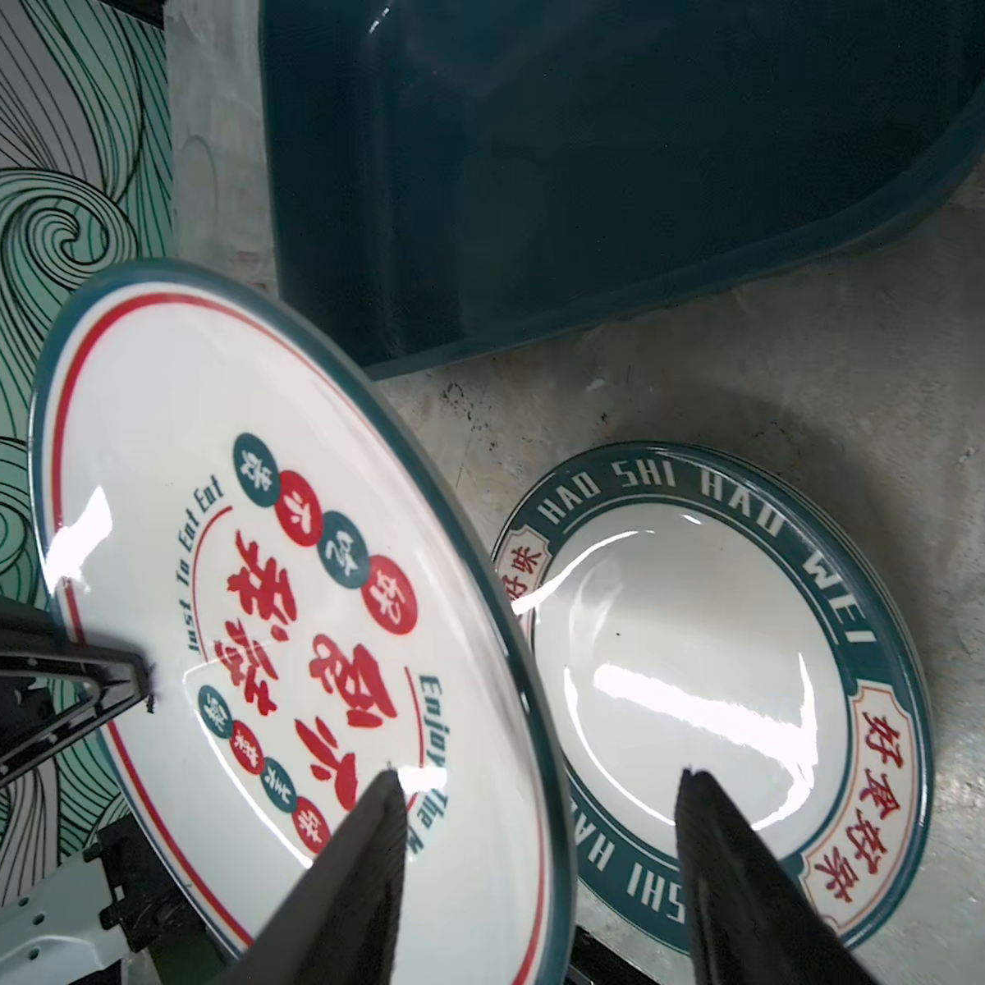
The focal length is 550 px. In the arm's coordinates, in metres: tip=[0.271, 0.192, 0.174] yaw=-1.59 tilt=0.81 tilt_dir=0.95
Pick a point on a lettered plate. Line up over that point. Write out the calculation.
Lettered plate: pixel (256, 542)
Going straight down, the gripper lands at: (546, 791)
Error right in the picture ≈ -0.090 m
Error up in the picture ≈ 0.034 m
Picture right, in the arm's axes = (cos(yaw), sin(yaw)) = (cos(-1.59), sin(-1.59)) = (-0.019, -1.000)
Picture up, in the arm's axes = (-sin(yaw), cos(yaw)) = (1.000, -0.019)
Move = error right × picture right + error up × picture up = -0.090 × (-0.019, -1.000) + 0.034 × (1.000, -0.019) = (0.036, 0.089) m
Goal = tip + move = (0.271, 0.192) + (0.036, 0.089) = (0.307, 0.281) m
Distance to move = √(0.036² + 0.089²) = 0.096 m
Lined up before the move (within 0.02 m)? 0.096 ≥ 0.02, so no
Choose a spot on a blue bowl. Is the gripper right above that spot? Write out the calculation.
Blue bowl: pixel (541, 166)
Going straight down, the gripper lands at: (546, 791)
Error right in the picture ≈ -0.125 m
Error up in the picture ≈ 0.195 m
Picture right, in the arm's axes = (cos(yaw), sin(yaw)) = (cos(-1.59), sin(-1.59)) = (-0.019, -1.000)
Picture up, in the arm's axes = (-sin(yaw), cos(yaw)) = (1.000, -0.019)
Move = error right × picture right + error up × picture up = -0.125 × (-0.019, -1.000) + 0.195 × (1.000, -0.019) = (0.197, 0.121) m
Goal = tip + move = (0.271, 0.192) + (0.197, 0.121) = (0.468, 0.313) m
Distance to move = √(0.197² + 0.121²) = 0.231 m
Lined up (within 0.02 m)? 0.231 ≥ 0.02, so no
